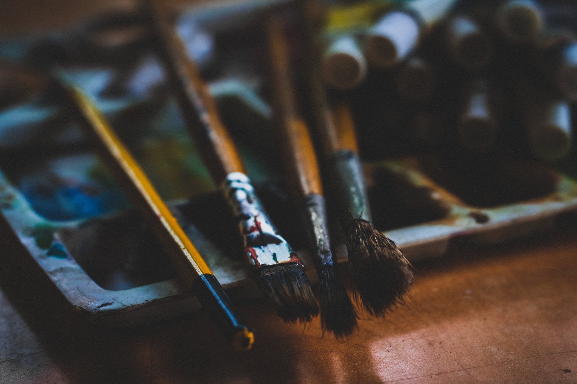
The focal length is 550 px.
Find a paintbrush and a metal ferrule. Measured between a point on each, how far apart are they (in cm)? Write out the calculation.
Paintbrush: pixel (306, 188), depth ≈ 19.5 cm
Metal ferrule: pixel (255, 225), depth ≈ 17.8 cm
Offset across the image ≈ 2.1 cm
Depth offset = 19.5 − 17.8 = 1.7 cm
Total distance = √(offset across the image² + depth offset²) = √(2.1² + 1.7²) = 2.7 cm
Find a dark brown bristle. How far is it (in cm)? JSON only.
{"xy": [377, 268], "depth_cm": 16.1}
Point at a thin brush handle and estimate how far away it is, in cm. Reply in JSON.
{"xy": [160, 221], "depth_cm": 18.4}
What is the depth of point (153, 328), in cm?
17.8
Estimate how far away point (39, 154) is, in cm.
26.8
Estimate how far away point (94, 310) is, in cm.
16.8
